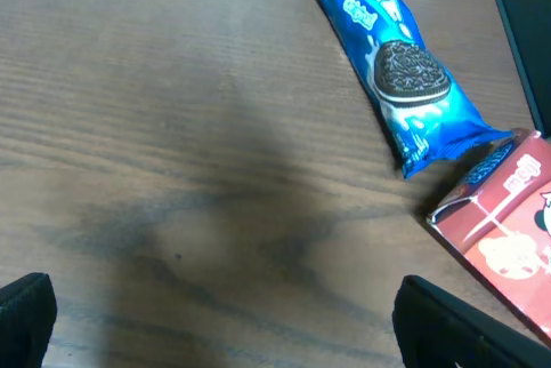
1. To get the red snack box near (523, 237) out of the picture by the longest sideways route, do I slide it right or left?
left
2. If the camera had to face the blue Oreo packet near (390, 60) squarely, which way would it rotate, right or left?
right
